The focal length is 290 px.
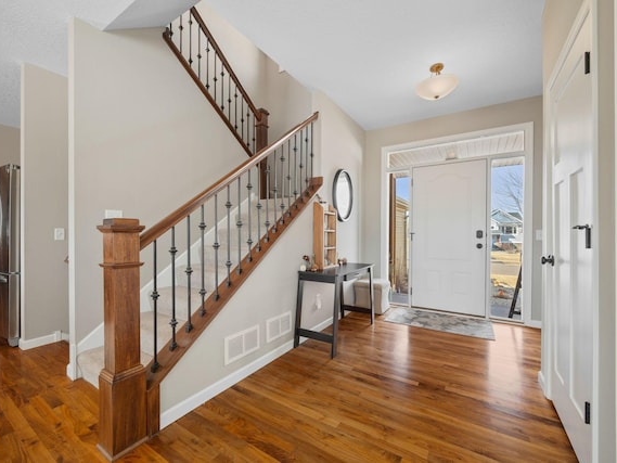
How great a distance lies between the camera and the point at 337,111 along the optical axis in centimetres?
351

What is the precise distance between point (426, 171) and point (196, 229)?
9.90 feet

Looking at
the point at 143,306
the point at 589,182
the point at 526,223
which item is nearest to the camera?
the point at 589,182

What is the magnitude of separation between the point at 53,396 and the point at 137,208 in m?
1.40

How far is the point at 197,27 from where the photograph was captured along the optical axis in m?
3.37

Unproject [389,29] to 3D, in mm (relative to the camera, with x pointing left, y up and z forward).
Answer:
(-629, 1551, 2183)

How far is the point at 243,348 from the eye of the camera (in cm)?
210

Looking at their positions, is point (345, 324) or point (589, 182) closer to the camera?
point (589, 182)

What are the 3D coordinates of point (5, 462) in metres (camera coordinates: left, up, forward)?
(1.37, -1.05, 1.34)

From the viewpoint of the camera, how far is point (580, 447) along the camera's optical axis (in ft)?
4.09

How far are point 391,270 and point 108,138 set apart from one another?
406 centimetres

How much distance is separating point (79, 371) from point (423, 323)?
3.22 metres

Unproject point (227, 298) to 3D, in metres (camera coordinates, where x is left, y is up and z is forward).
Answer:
(0.55, -0.46, 1.96)

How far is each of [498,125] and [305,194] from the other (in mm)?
2502

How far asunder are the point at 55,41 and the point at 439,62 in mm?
3185

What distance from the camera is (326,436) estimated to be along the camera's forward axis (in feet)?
4.93

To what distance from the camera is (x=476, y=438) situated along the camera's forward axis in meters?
1.46

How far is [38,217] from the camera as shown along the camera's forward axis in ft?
8.83

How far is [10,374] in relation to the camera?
84.8 inches

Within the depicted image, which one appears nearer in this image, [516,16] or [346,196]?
[516,16]

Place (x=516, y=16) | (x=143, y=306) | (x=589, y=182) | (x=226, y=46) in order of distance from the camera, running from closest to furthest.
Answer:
(x=589, y=182) → (x=516, y=16) → (x=143, y=306) → (x=226, y=46)

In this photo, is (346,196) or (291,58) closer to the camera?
(291,58)

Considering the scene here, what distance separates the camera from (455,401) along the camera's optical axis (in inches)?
70.3
